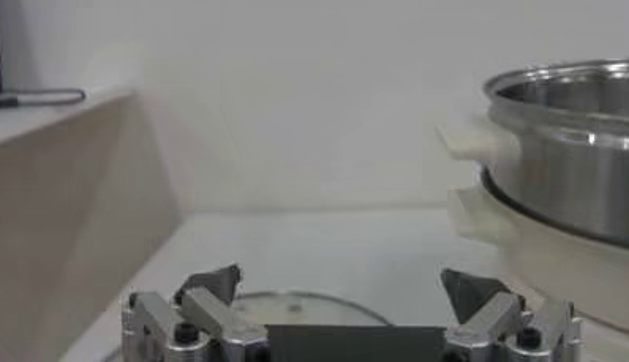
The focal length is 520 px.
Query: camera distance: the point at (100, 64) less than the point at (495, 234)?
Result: No.
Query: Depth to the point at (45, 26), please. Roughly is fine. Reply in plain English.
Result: 734 millimetres.
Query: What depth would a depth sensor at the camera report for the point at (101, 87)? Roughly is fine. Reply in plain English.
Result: Roughly 731 millimetres from the viewpoint.
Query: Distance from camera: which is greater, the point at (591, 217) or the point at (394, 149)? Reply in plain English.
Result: Looks like the point at (394, 149).
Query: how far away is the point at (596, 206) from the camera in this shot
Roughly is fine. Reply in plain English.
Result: Its depth is about 286 millimetres.
